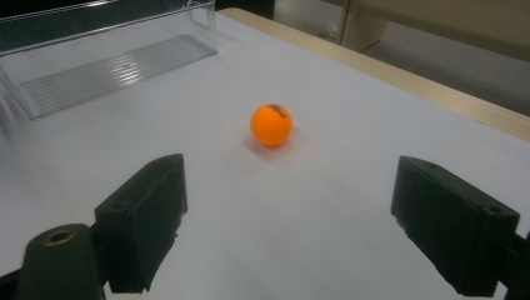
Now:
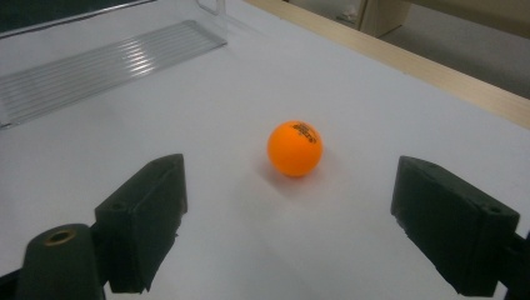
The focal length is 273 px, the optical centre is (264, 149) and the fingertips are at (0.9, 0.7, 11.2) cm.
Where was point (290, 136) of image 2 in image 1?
[267, 114]
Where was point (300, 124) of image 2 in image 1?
[274, 105]
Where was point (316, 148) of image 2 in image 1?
[286, 121]
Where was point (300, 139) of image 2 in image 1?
[274, 115]
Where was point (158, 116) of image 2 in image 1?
[162, 109]
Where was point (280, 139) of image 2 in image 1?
[259, 116]
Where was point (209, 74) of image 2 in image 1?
[203, 76]
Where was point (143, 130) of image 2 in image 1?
[150, 120]
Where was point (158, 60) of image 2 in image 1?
[159, 66]
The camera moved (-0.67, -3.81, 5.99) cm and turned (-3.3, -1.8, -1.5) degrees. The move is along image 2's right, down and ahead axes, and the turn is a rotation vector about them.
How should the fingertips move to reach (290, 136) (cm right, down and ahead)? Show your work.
In image 1: (267, 114)
Lens distortion: small
With the camera's turn undone = (267, 114) rotated by (3.3, 1.8, 1.5) degrees = (277, 98)
Disparity in y = 98 - 136 = -38 px
Pixels from centre = 98 - 149 = -51 px
Depth = (focal length * move down - pixels from centre * move ahead) / disparity = (273 * (-3.81) - (-51) * 5.99) / (-38) = (-1040.13 - (-305.49)) / (-38) = -734.64 / (-38) = 19.3 cm
Right of the camera = (x - centre x) * depth / focal length = (290 - 264) * 19.3 / 273 = 1.8 cm
Down from the camera = (y - centre y) * depth / focal length = (136 - 149) * 19.3 / 273 = -0.9 cm
From the fingertips = (right, down, depth) - fingertips = (1.8, -0.9, 19.3) - (0.9, 0.7, 11.2) = (0.9, -1.6, 8.1) cm
Would the fingertips close on that exact spot? no
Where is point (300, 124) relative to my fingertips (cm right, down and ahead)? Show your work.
In image 1: (274, 105)
Lens distortion: small
With the camera's turn undone = (274, 105) rotated by (3.3, 1.8, 1.5) degrees = (284, 89)
Disparity in y = 89 - 124 = -35 px
Pixels from centre = 89 - 149 = -60 px
Depth = (focal length * move down - pixels from centre * move ahead) / disparity = (273 * (-3.81) - (-60) * 5.99) / (-35) = (-1040.13 - (-359.4)) / (-35) = -680.73 / (-35) = 19.4 cm
Right of the camera = (x - centre x) * depth / focal length = (300 - 264) * 19.4 / 273 = 2.6 cm
Down from the camera = (y - centre y) * depth / focal length = (124 - 149) * 19.4 / 273 = -1.8 cm
From the fingertips = (right, down, depth) - fingertips = (2.6, -1.8, 19.4) - (0.9, 0.7, 11.2) = (1.7, -2.5, 8.2) cm
Would the fingertips close on that exact spot? no
